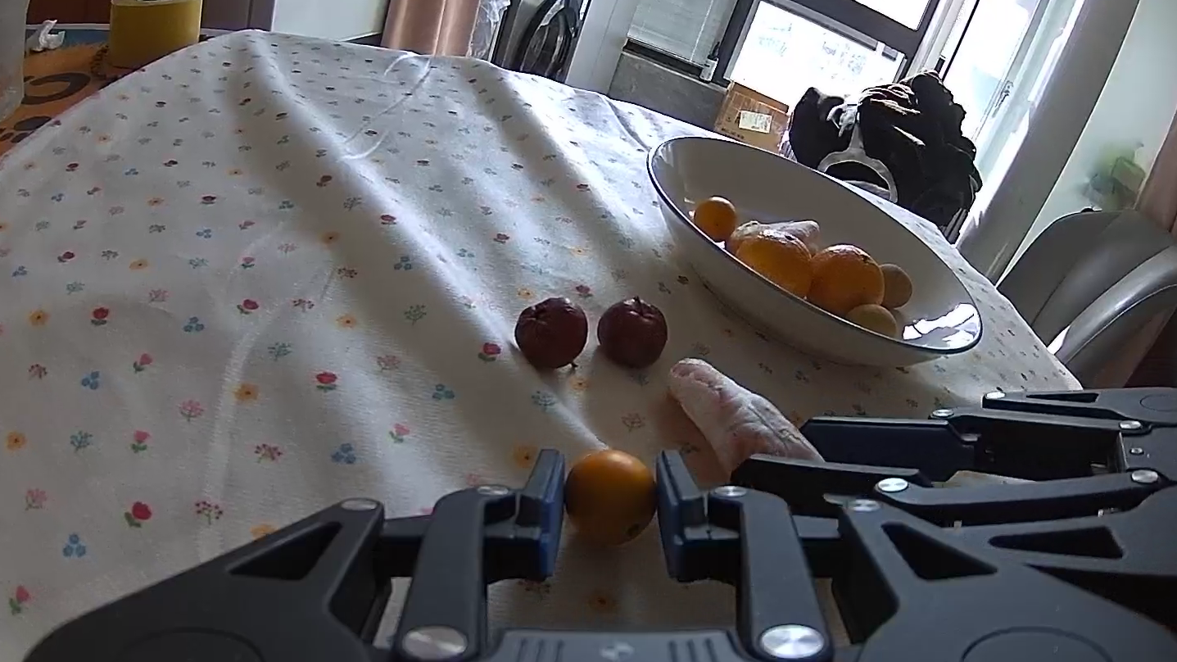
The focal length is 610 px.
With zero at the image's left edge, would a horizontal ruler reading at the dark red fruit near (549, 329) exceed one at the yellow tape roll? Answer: yes
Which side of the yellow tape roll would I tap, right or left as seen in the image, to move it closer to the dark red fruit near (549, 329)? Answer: left
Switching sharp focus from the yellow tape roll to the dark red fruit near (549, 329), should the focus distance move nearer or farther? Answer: nearer
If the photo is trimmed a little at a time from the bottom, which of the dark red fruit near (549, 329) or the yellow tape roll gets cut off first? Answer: the dark red fruit
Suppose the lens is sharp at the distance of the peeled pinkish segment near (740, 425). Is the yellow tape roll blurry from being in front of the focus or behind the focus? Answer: behind the focus
